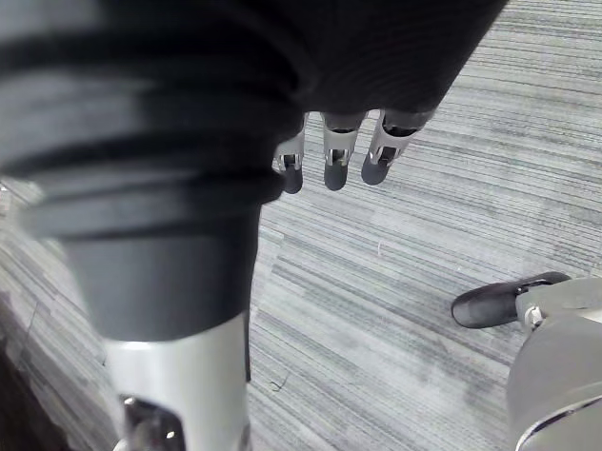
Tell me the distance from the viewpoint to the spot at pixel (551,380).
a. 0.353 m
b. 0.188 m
b
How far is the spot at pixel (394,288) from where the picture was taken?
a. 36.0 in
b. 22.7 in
b
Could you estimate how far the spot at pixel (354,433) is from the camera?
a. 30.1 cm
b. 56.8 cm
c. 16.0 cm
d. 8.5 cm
b
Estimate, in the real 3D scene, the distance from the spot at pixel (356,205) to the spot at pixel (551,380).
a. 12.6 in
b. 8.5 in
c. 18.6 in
c
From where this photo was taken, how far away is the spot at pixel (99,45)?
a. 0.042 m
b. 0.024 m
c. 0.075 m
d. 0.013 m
a
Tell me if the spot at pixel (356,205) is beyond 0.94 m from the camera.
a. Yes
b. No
b
